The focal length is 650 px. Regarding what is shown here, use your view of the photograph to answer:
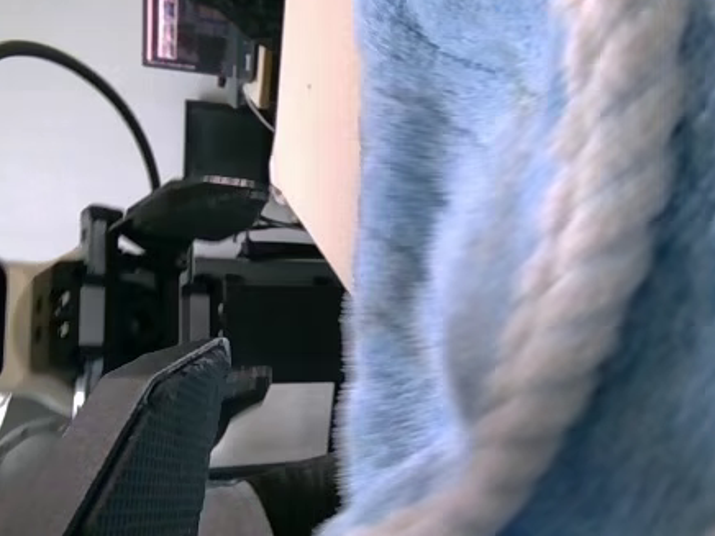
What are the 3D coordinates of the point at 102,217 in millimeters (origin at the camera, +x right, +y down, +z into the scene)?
(-83, -16, 215)

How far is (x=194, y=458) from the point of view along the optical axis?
8.9 cm

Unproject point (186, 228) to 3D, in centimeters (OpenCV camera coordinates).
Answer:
(-5.3, -1.2, 20.4)

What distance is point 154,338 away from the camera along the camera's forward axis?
0.714 ft

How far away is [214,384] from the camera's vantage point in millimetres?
97

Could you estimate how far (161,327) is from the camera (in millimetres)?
220

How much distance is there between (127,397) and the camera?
7.4cm

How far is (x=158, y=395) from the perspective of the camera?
0.253ft

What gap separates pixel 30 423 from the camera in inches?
11.75

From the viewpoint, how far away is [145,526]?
7.1cm

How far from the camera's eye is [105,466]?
6.4 centimetres
